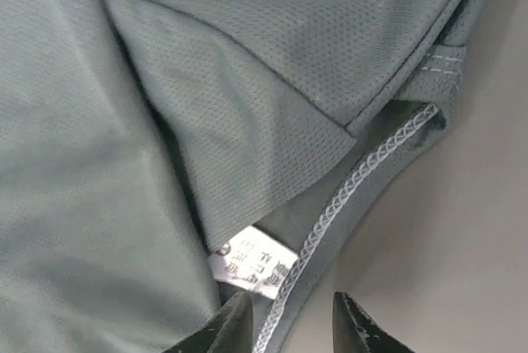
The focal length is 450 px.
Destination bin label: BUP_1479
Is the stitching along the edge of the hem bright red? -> No, it's pale whitish grey.
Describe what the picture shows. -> A folded grey-green piece of fabric with a stitched hem and a small tag lies on a plain pale surface, with the dark tips of a gripper at the bottom edge.
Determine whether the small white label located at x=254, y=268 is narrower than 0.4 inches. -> No
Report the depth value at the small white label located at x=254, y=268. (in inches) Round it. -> Close to 6 inches.
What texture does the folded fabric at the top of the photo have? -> A fine dimpled, mesh-like texture.
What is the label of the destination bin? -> BUP_1479
